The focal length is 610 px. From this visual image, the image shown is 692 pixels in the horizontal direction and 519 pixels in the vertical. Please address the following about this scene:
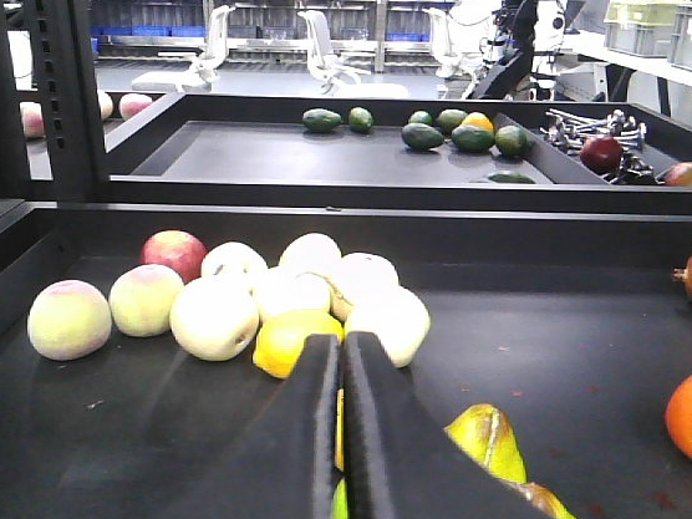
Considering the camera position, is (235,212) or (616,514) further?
(235,212)

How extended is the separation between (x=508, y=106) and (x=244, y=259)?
3.502 ft

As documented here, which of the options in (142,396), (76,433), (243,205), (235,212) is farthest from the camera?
(243,205)

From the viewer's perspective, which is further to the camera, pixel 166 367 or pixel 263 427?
pixel 166 367

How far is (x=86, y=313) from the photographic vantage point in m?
0.602

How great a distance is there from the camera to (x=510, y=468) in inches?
16.61

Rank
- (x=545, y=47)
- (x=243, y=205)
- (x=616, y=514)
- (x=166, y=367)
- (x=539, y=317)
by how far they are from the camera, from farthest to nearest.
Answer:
(x=545, y=47), (x=243, y=205), (x=539, y=317), (x=166, y=367), (x=616, y=514)

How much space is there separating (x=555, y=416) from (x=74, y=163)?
66.0 centimetres

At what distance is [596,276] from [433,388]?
34.8 centimetres

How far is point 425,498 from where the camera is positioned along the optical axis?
6.8cm

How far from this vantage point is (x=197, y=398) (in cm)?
56.7

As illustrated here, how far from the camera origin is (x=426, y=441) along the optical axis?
81 mm

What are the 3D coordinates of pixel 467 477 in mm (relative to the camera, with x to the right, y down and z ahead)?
(14, 25, 73)

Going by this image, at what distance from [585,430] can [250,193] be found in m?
0.557

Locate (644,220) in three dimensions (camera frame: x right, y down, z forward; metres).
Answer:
(0.388, -0.051, 0.810)

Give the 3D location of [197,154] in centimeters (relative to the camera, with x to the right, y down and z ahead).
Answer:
(-30.8, -21.6, 125.9)

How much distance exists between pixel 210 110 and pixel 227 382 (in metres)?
1.097

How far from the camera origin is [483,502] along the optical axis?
6.7cm

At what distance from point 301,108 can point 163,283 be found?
3.216ft

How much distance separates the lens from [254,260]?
69.9cm

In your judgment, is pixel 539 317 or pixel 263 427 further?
pixel 539 317

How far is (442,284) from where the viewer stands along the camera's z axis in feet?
2.579

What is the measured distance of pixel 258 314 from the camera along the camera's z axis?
0.625 meters
